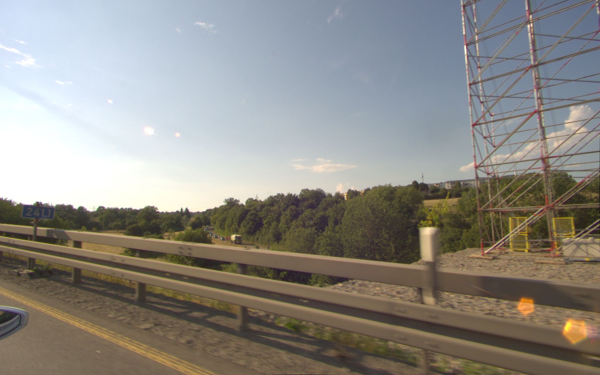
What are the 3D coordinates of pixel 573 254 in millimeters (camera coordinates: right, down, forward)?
(11707, 2535, 13167)

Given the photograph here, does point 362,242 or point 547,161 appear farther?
point 362,242

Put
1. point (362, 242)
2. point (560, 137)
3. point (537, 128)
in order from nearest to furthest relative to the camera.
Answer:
1. point (537, 128)
2. point (560, 137)
3. point (362, 242)

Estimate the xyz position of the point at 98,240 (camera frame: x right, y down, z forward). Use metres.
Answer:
(-3.35, 0.75, 5.09)

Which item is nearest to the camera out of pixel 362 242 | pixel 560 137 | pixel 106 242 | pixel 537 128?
pixel 106 242

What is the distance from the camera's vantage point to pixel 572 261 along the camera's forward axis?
516 inches

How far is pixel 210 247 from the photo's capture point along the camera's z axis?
65.1 m

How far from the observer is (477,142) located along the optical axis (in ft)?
51.8

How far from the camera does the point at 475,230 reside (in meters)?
68.4

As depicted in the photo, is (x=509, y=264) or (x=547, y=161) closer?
(x=509, y=264)

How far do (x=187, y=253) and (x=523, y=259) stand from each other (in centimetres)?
6057

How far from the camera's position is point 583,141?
48.7 ft

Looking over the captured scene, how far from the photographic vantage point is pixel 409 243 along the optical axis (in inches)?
1154

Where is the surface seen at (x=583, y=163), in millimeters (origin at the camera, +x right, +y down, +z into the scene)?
(13543, -1348, 14690)

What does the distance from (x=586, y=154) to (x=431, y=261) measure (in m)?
69.0

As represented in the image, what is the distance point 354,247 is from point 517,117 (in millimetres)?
19486

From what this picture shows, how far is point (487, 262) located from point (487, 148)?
7.47 metres

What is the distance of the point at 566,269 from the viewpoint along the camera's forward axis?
11.3 meters

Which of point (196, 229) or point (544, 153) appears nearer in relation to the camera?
point (544, 153)

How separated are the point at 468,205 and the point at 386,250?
58.9 m

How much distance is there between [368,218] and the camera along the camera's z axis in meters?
31.5

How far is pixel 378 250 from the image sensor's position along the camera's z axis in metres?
31.0

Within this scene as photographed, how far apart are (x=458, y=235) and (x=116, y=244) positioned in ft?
258
